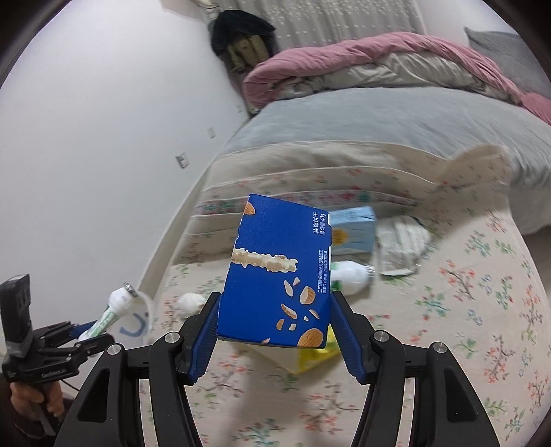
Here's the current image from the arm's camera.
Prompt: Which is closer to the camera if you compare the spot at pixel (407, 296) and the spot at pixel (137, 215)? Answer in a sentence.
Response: Out of the spot at pixel (407, 296) and the spot at pixel (137, 215), closest to the camera is the spot at pixel (407, 296).

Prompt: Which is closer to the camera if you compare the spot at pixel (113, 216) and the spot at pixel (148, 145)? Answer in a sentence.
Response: Out of the spot at pixel (113, 216) and the spot at pixel (148, 145), closest to the camera is the spot at pixel (113, 216).

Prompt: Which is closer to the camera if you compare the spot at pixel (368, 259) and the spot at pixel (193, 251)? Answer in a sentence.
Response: Out of the spot at pixel (368, 259) and the spot at pixel (193, 251), closest to the camera is the spot at pixel (368, 259).

